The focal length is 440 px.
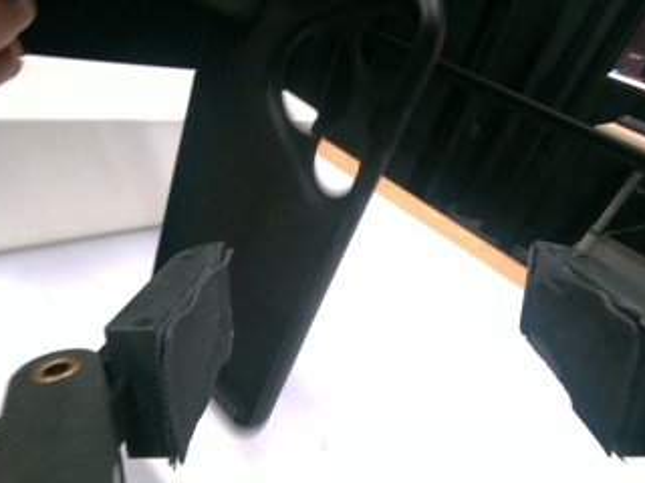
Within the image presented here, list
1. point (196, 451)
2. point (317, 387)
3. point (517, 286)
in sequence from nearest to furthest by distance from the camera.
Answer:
point (196, 451) → point (317, 387) → point (517, 286)

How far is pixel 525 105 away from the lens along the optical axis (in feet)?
3.471

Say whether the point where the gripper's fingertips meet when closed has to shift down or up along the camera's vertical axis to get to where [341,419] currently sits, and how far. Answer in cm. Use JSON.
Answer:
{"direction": "down", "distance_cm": 9.7}

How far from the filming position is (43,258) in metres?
0.288

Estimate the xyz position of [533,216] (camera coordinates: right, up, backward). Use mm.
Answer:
(982, 117, -2003)

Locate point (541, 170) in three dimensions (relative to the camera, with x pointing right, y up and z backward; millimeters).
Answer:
(982, 321, -1925)

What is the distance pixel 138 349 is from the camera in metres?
0.064

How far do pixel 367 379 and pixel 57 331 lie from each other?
18.4cm

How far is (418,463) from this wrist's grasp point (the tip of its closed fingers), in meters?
0.181

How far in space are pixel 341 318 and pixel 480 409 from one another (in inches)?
4.44

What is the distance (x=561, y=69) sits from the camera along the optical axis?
1831 millimetres

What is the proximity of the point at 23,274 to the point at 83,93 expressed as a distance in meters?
0.155

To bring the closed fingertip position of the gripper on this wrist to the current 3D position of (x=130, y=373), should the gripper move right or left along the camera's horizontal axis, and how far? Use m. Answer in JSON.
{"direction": "left", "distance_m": 0.041}

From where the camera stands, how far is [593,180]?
5.927 ft

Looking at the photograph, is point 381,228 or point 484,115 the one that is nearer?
point 381,228

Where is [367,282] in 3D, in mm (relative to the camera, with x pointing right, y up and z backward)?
(39, -35, -370)

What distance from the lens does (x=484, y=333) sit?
360 millimetres

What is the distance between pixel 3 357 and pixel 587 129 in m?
1.128

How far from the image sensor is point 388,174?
5.692ft

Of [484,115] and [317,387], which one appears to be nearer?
[317,387]

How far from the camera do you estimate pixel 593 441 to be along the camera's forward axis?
293 millimetres

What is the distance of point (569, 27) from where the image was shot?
1767 millimetres

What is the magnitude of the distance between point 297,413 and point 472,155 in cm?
178.4

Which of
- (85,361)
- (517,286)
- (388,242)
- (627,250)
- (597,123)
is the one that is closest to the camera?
(85,361)

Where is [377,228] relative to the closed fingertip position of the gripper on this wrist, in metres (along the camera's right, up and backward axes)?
(0.045, 0.020, -0.344)

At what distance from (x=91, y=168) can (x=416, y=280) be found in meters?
0.271

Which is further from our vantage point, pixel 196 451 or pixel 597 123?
pixel 597 123
